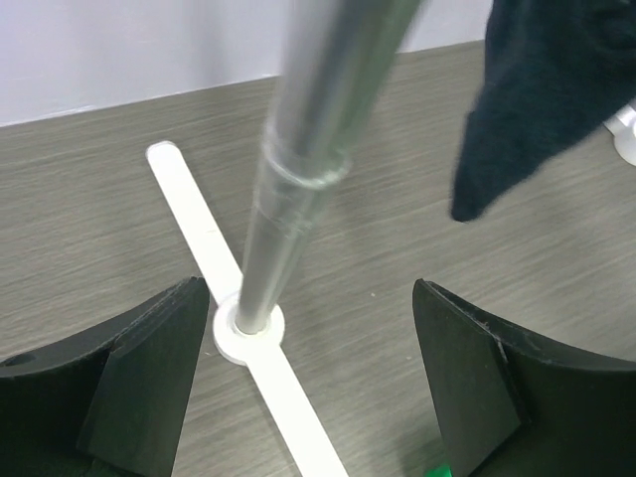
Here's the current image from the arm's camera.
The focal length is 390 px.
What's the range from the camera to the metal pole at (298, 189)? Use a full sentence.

The metal pole at (298, 189) has a depth from the camera of 11.4 centimeters.

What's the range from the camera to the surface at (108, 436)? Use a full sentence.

The surface at (108, 436) has a depth from the camera of 7.7 centimeters.

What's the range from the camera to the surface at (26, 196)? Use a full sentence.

The surface at (26, 196) has a depth from the camera of 34.3 centimeters.

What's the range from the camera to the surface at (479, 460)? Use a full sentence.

The surface at (479, 460) has a depth from the camera of 9.0 centimeters.

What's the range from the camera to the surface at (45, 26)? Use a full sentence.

The surface at (45, 26) has a depth from the camera of 29.7 centimeters.

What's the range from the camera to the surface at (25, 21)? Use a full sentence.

The surface at (25, 21) has a depth from the camera of 28.9 centimeters.

